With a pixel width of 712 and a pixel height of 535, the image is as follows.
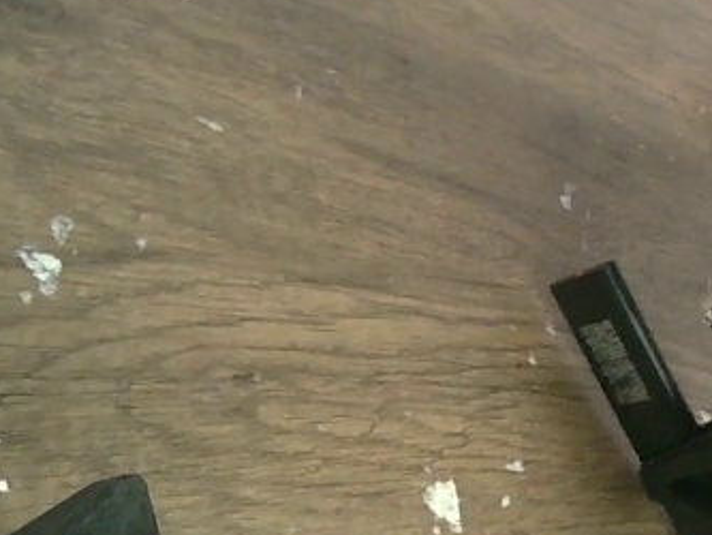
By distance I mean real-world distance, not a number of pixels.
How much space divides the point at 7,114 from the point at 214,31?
95 millimetres

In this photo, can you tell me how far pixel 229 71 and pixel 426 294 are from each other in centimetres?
12.0

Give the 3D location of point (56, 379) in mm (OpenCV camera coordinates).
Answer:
(-84, 31, 254)

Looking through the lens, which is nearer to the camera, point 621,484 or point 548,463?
point 548,463

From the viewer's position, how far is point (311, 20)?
14.81 inches

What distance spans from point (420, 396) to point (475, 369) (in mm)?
35

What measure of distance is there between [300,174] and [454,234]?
3.20 inches

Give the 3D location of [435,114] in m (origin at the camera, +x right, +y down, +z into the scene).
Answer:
(0.039, -0.075, 0.405)

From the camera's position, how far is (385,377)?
0.324m

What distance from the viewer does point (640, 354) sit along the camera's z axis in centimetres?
35.9

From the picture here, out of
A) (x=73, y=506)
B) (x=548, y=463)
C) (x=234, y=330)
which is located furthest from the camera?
(x=548, y=463)

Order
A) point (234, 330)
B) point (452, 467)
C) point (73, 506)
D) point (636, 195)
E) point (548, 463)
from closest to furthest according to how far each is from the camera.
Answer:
point (73, 506) → point (234, 330) → point (452, 467) → point (548, 463) → point (636, 195)

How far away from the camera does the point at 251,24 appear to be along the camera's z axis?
0.354 metres

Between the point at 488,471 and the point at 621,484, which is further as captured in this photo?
the point at 621,484

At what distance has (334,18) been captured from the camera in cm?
38.7

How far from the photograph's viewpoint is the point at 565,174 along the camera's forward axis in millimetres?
454

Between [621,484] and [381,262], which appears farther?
[621,484]

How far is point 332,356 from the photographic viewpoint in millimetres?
313

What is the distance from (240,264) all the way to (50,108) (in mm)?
80

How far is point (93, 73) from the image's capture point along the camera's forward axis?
0.982 ft

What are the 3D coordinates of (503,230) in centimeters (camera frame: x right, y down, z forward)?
(7.2, -1.8, 40.2)

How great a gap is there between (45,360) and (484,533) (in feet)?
0.560

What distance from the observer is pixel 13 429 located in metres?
0.242
